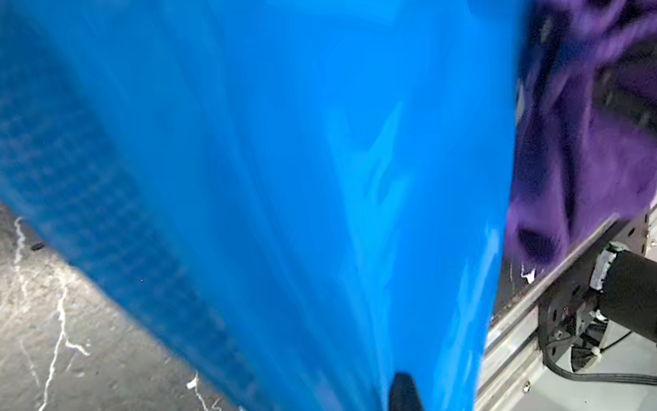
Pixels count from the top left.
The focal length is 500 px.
A string stretched from the spot at pixel column 566, row 147 to the spot at pixel column 13, row 225 would measure 200 millimeters.
Seen from the camera, the spot at pixel column 598, row 382 lies at a depth of 553 millimeters.
From the viewpoint of this photo, the spot at pixel column 13, row 225 is 169 millimeters away.
For the spot at pixel column 566, row 147 versus the spot at pixel column 587, row 268, the deeper object is the spot at pixel column 587, row 268.
The straight-line distance between the spot at pixel column 81, row 374 and the spot at pixel column 519, row 357 is 336 millimeters.
The distance from the camera to the spot at pixel column 565, row 407 comes out to 512 millimeters.
The depth of the spot at pixel column 81, row 374 is 200 millimeters.
The distance from the camera to the spot at pixel column 519, row 357 comes out to 423 millimeters.
